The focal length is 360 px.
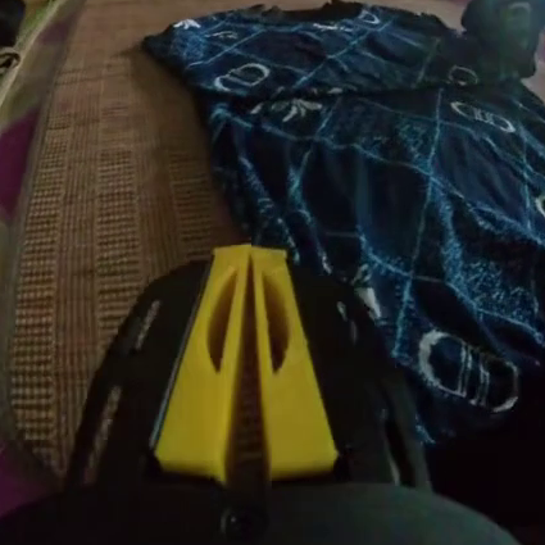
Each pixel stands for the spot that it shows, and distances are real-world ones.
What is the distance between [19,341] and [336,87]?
1.563 feet

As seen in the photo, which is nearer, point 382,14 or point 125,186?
point 125,186

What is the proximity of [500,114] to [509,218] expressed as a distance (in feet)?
0.76

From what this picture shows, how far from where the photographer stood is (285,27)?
0.55 meters

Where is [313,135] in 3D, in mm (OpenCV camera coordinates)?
(48, -158, 397)

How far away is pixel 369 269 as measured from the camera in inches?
12.07

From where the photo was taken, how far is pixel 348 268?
0.30m

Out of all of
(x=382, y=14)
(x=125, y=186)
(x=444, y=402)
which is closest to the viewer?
(x=444, y=402)

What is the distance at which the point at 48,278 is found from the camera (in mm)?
286

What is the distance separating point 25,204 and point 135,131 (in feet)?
0.52

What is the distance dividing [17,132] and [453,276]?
575mm

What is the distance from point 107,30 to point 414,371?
0.76 m

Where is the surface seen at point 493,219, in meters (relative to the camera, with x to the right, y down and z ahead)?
(0.244, -0.055, 0.354)

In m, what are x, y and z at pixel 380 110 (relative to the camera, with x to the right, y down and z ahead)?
(0.146, -0.214, 0.441)

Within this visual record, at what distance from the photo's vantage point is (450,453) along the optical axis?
24.0 centimetres

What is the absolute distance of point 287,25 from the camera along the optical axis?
1.850 feet

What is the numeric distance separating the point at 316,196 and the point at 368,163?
8.1 cm

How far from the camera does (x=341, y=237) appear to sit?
317 mm

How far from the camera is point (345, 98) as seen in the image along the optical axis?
0.45 metres

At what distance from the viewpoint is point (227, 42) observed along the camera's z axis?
1.651 ft

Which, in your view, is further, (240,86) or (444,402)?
(240,86)

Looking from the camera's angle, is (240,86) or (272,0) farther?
(272,0)

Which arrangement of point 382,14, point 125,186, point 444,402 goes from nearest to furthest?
point 444,402
point 125,186
point 382,14
